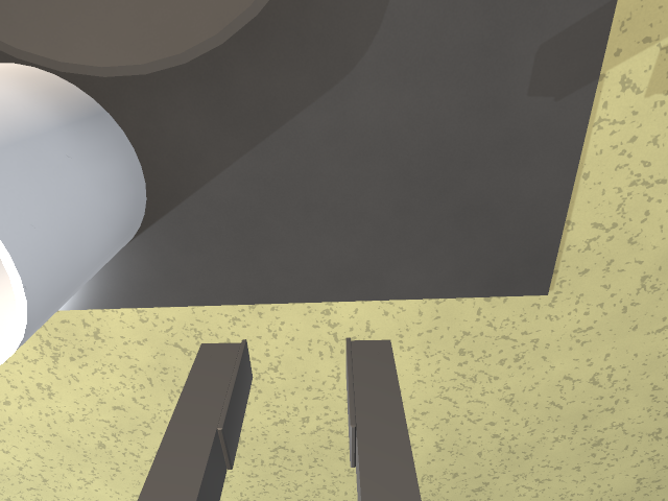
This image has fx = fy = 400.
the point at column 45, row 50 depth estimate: 0.129 m.
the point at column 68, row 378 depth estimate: 0.240 m.
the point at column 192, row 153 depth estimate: 0.167 m.
